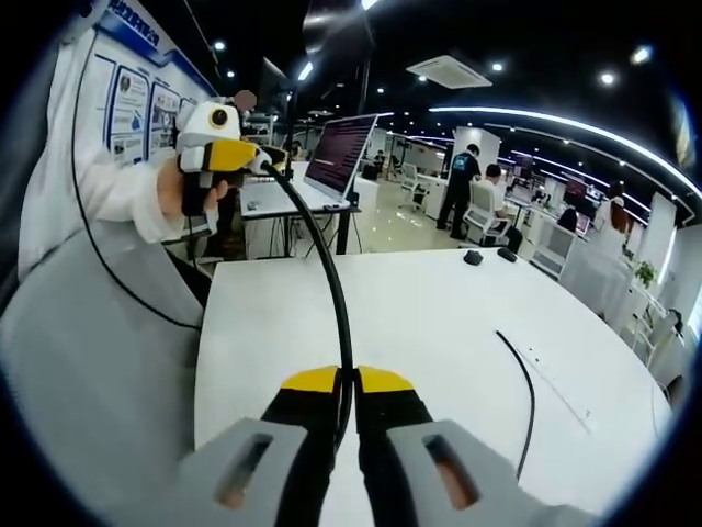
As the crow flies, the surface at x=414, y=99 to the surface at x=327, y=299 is 17.6 ft.
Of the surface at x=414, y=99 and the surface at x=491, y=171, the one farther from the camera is the surface at x=414, y=99.
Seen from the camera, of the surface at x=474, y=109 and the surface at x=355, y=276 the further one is the surface at x=474, y=109.
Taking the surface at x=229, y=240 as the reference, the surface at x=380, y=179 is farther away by 10.4 ft.
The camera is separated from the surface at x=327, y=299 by 1.5 ft.
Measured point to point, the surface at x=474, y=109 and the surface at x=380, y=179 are 9.3 ft apart.
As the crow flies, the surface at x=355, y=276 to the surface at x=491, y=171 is 8.6 ft.
